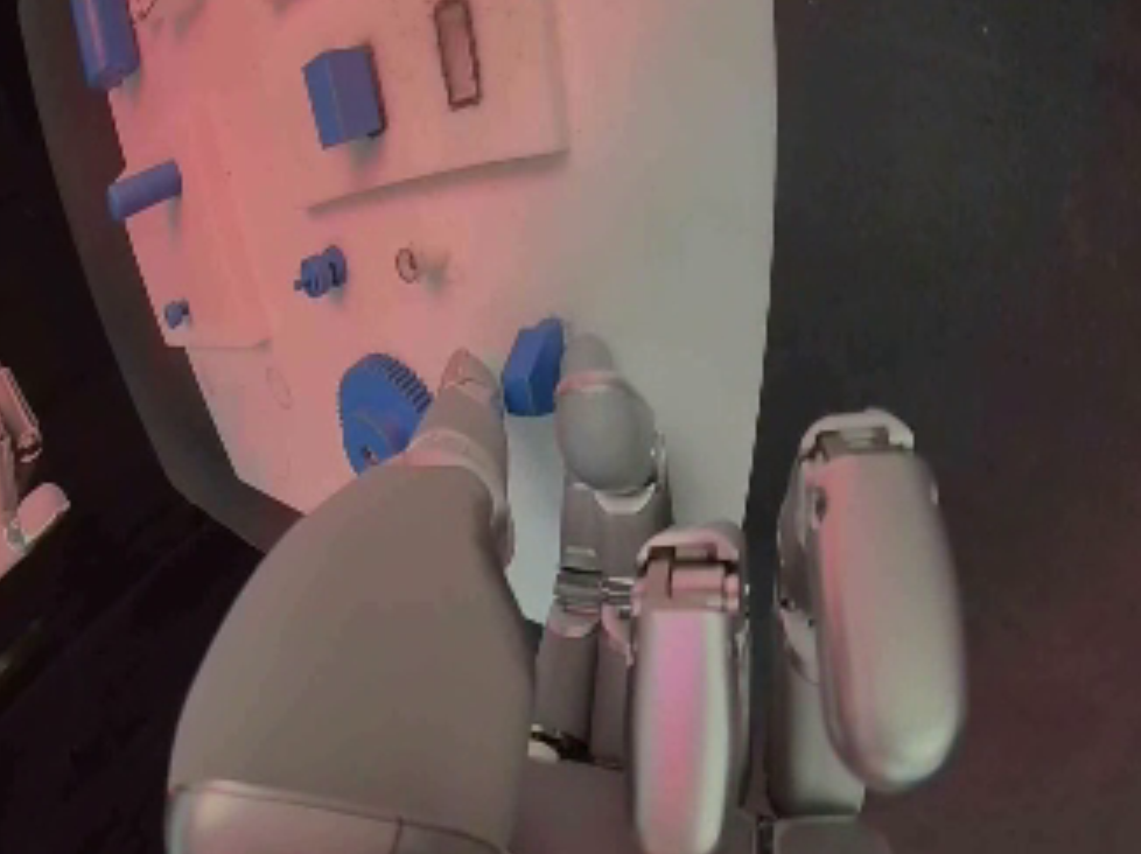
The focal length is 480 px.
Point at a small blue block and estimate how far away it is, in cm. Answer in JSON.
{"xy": [341, 85], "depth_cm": 11.7}
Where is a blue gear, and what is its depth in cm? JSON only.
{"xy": [383, 400], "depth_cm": 19.3}
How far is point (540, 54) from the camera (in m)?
0.104
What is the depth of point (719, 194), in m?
0.107
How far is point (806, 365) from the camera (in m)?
0.116
